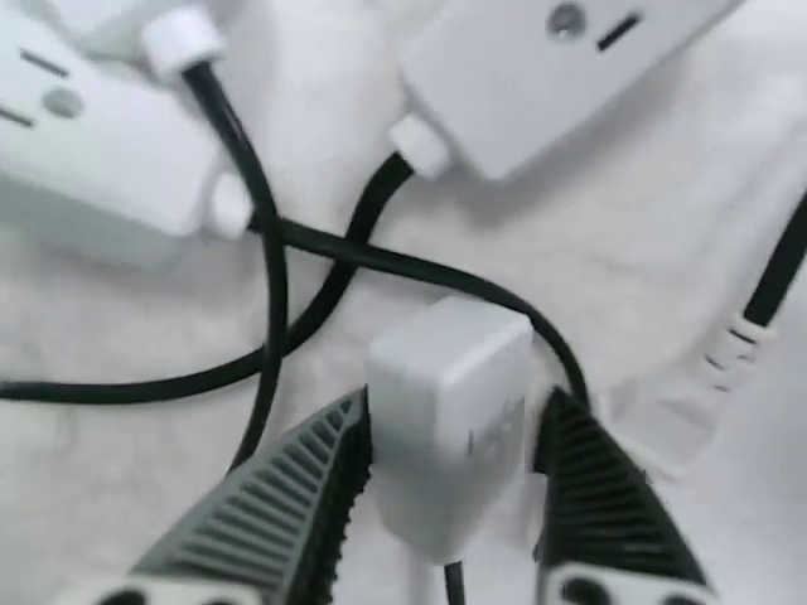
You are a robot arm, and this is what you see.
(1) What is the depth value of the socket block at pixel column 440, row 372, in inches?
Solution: 3.8 inches
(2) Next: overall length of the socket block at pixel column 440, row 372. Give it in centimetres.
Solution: 5.5 centimetres
